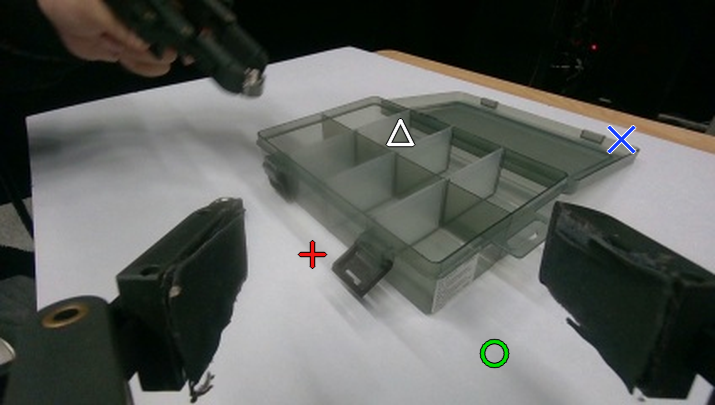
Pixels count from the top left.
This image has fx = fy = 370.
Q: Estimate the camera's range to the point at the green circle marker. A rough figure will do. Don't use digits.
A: eighteen centimetres
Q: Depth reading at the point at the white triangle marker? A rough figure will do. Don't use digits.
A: thirty-three centimetres
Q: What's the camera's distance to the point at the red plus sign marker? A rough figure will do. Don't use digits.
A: twenty-four centimetres
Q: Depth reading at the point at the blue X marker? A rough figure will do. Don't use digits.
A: thirty-six centimetres
